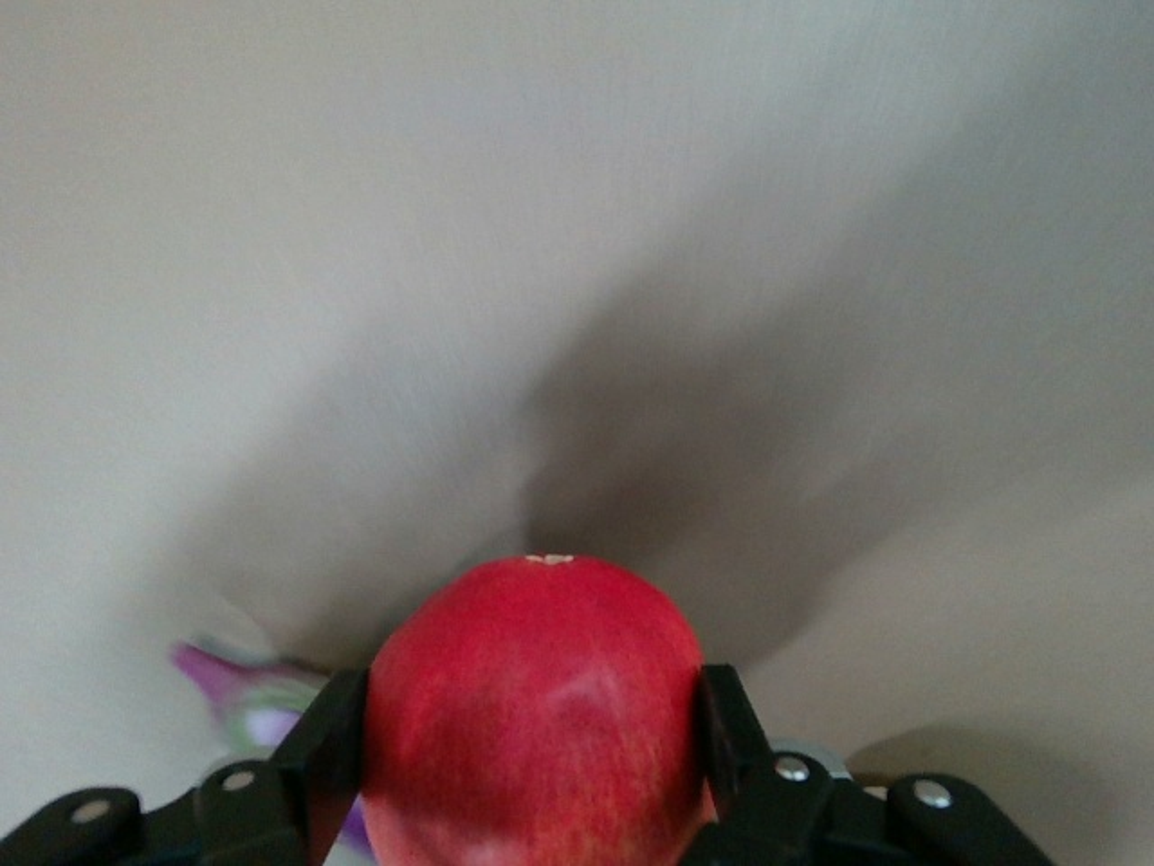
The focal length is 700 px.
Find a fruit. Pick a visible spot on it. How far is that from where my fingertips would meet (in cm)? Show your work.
Where the fingertips would meet: at (535, 690), depth ≈ 16.4 cm
Fruit: at (531, 711), depth ≈ 12.2 cm
Ahead = object depth - fingertip depth = 12.2 - 16.4 = -4.2 cm
Right of the fingertips ≈ 0.2 cm
Down from the fingertips ≈ -1.2 cm
Total distance = sqrt(ahead^2 + right^2 + down^2) = sqrt((-4.2)^2 + 0.2^2 + (-1.2)^2) = 4.4 cm
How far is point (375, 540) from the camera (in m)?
0.212
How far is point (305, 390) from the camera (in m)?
0.200
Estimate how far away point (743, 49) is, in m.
0.152
